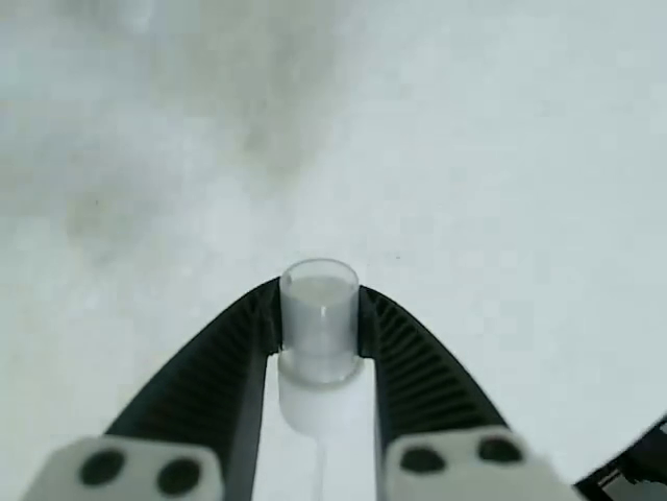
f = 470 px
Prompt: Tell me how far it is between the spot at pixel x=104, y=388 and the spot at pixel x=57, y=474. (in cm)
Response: Approx. 12.3 centimeters.

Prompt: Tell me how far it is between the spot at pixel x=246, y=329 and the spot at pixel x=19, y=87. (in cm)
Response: Approx. 9.2 centimeters.

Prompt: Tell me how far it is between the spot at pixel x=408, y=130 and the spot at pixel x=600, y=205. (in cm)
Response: Approx. 10.6 centimeters.

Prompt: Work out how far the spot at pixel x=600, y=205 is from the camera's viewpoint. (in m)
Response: Approx. 0.213 meters.

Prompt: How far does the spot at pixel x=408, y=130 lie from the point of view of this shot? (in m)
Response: Approx. 0.168 meters.

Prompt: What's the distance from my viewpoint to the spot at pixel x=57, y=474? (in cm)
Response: Approx. 7.1 centimeters.

